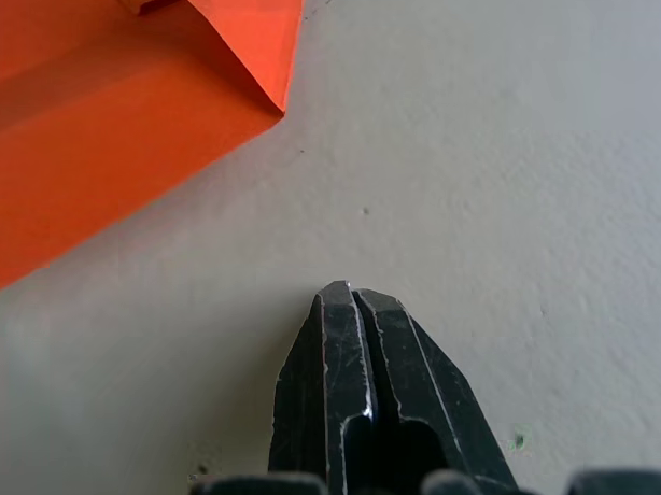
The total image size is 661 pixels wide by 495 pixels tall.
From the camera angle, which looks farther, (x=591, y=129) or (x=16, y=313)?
(x=591, y=129)

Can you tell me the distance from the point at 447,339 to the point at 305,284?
0.123 ft

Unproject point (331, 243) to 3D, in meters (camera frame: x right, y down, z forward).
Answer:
(0.000, -0.001, 0.113)

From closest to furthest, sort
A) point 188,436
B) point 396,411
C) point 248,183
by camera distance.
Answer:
point 396,411
point 188,436
point 248,183

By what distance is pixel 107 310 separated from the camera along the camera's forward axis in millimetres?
103

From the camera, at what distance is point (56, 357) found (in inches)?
3.82

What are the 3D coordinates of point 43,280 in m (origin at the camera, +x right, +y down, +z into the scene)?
(-0.071, 0.008, 0.103)

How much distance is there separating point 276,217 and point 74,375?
0.061 meters

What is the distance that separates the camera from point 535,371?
0.319 feet

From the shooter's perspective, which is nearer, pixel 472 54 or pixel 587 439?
pixel 587 439

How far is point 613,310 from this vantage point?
0.104 m

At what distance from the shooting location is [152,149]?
0.108 metres

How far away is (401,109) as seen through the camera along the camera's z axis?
0.130 meters

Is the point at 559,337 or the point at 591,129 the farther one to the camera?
the point at 591,129

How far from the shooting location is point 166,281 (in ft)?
0.350

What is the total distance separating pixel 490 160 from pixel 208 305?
89 millimetres

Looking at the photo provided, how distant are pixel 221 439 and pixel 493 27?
15.3 cm

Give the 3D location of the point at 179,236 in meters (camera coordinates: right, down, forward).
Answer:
(-0.040, -0.003, 0.111)

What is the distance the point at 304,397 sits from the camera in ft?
0.205

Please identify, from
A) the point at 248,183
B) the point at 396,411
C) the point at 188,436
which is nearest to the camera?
the point at 396,411

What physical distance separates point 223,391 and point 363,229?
5.4cm

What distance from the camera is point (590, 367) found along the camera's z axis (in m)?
0.098

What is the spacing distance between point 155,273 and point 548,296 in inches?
3.93
